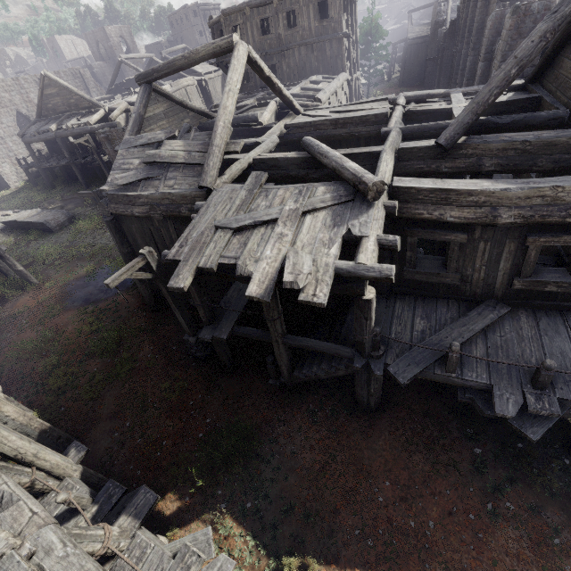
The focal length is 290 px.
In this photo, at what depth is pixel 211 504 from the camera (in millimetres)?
7336

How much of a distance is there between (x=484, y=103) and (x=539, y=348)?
19.2 ft

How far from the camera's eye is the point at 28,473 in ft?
19.4

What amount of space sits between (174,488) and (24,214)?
88.8ft

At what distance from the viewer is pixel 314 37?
2083cm

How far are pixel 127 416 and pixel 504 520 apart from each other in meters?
10.6

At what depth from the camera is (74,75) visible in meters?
35.8

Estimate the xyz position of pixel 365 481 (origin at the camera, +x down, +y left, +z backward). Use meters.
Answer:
(4.87, -1.99, -7.11)

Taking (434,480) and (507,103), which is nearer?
(434,480)

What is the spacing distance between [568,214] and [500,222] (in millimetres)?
1051

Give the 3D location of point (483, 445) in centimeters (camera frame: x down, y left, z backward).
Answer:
(404, -498, -720)

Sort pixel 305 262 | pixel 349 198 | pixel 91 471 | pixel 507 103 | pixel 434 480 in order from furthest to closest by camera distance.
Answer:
1. pixel 507 103
2. pixel 91 471
3. pixel 434 480
4. pixel 349 198
5. pixel 305 262

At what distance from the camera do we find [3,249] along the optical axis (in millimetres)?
15039

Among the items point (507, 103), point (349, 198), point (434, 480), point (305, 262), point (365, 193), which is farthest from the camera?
point (507, 103)

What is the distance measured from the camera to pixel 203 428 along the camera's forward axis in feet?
29.0

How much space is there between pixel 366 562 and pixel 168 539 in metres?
4.67

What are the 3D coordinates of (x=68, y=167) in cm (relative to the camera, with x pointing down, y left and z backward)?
(-1221, 2245, -2950)

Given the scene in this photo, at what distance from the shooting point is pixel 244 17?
21406mm

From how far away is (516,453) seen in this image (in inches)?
271

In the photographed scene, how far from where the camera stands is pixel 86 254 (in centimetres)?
1814

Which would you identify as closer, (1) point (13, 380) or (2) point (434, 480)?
(2) point (434, 480)

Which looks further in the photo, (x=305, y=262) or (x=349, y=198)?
(x=349, y=198)

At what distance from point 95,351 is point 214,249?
906cm
